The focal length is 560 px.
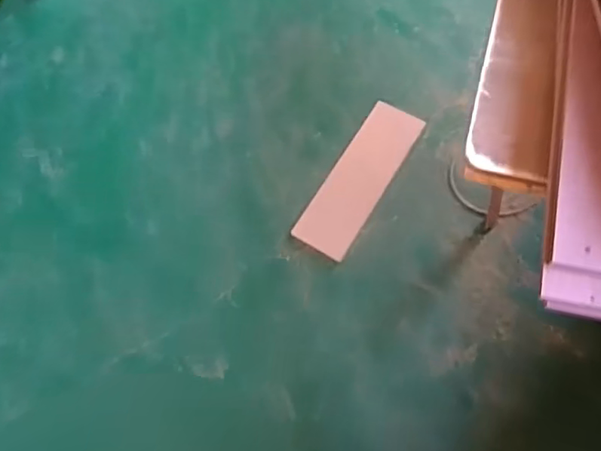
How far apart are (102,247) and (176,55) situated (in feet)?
2.276

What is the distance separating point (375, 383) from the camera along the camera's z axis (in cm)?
145.8

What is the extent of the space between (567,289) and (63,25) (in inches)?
76.80

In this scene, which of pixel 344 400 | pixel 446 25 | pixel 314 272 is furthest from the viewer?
pixel 446 25

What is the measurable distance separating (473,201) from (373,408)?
2.082 ft

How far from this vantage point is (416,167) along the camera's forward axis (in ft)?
5.474

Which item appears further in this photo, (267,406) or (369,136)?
(369,136)

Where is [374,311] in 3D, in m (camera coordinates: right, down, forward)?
(0.205, 0.225, 1.518)

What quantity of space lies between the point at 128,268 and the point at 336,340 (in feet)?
2.077

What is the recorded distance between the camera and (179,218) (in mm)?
1705

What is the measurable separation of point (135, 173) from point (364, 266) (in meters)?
0.754

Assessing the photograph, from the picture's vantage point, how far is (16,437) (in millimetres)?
1614

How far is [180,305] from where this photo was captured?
1.630 metres

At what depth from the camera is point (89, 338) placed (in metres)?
1.646

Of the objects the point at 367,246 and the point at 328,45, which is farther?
the point at 328,45

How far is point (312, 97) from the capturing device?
1795 millimetres

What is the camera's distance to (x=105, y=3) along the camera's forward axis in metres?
2.060

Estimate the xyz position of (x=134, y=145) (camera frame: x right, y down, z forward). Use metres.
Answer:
(-0.504, -0.253, 1.797)

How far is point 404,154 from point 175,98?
2.504ft

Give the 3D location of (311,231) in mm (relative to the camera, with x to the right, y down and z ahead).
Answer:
(38, 12, 1637)

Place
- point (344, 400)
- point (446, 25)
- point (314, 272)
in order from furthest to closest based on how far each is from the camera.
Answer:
point (446, 25)
point (314, 272)
point (344, 400)

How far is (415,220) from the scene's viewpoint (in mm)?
1580

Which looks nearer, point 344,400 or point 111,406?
point 344,400
